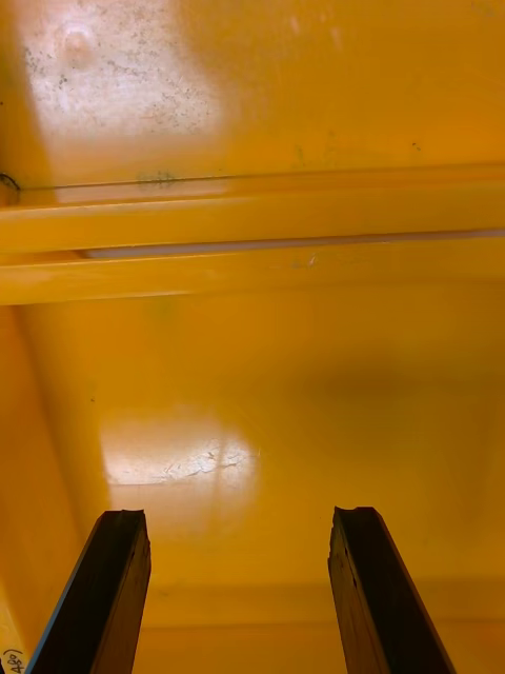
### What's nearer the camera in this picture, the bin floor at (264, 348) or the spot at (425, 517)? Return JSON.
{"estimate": "bin floor at (264, 348)"}

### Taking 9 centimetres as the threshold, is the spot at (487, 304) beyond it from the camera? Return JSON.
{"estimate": true}

